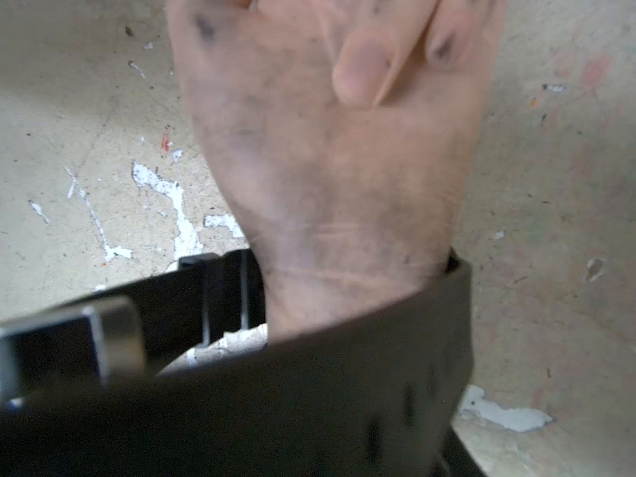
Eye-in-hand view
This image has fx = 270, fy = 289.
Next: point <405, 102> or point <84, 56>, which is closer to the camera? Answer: point <405, 102>
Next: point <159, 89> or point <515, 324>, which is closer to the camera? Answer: point <515, 324>
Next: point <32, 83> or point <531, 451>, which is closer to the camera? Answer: point <531, 451>
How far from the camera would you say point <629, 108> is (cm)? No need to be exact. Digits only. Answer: 10
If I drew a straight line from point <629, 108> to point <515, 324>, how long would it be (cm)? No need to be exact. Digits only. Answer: 9
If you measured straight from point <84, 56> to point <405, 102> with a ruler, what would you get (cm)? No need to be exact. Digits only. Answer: 18
